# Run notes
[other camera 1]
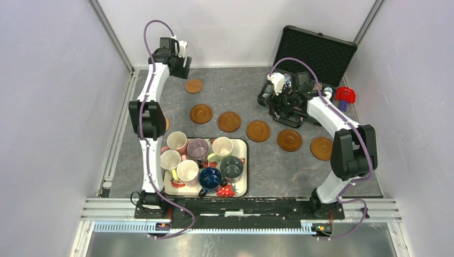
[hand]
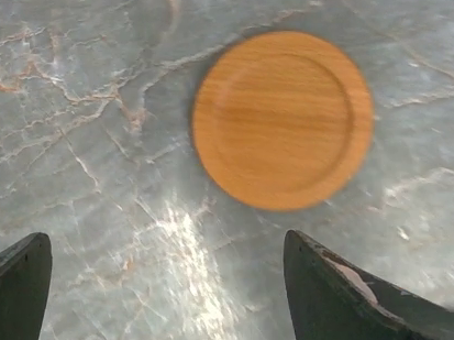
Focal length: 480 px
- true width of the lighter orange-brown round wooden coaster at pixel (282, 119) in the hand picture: 0.090 m
